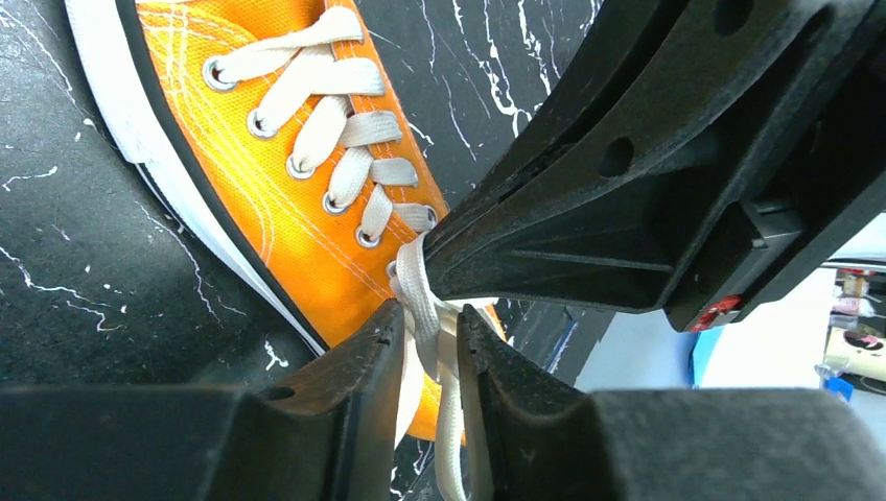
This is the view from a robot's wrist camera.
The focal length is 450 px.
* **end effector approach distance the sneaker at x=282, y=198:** 0.024 meters
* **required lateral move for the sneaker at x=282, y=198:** left
